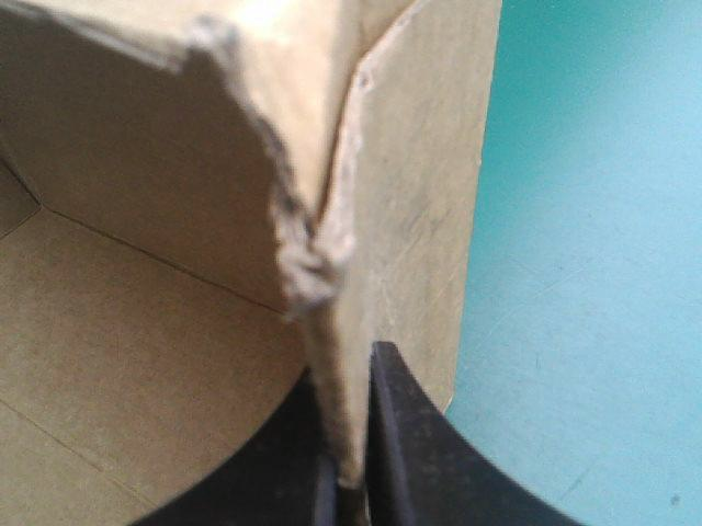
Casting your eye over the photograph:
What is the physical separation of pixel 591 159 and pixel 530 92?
6.7cm

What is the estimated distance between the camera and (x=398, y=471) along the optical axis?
7.2 centimetres

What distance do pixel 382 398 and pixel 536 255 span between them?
0.752ft

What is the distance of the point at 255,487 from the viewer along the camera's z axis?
6.6cm

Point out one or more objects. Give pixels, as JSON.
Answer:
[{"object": "board", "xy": [330, 275]}]

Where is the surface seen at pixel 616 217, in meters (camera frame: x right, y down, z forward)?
(0.150, -0.011, 0.307)

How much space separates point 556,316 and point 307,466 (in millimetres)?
236

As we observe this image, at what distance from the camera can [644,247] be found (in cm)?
29.5

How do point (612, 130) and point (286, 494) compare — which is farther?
point (612, 130)

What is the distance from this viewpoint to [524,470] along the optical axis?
0.242 meters

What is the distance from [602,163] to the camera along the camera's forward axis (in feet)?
1.078

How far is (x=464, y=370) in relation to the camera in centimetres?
26.9

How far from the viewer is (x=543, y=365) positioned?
0.266m

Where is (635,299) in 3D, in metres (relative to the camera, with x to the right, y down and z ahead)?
(0.146, 0.032, 0.279)

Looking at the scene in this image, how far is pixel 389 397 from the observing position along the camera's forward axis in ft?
0.304

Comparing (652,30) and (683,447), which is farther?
(652,30)

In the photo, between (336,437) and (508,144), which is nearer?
(336,437)

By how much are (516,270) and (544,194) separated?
0.056 m
